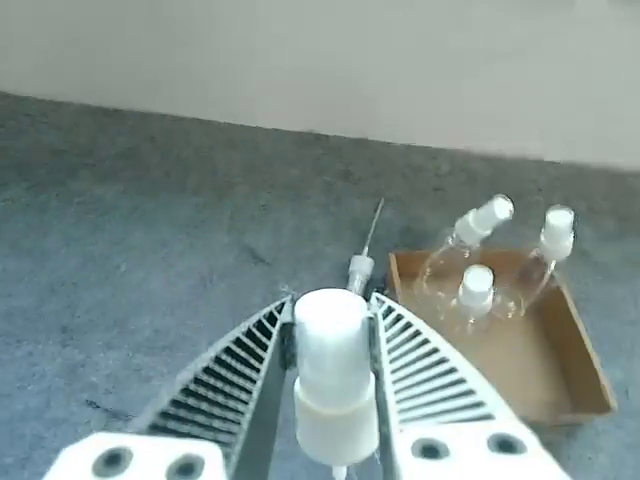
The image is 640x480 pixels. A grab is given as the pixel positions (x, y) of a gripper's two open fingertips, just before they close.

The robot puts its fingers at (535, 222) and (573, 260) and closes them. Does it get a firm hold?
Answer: Yes

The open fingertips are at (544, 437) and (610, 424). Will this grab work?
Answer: No

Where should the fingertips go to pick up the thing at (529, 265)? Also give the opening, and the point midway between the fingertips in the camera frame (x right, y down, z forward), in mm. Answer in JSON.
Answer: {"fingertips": [[539, 344], [586, 321]], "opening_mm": 57, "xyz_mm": [222, 84, 413]}

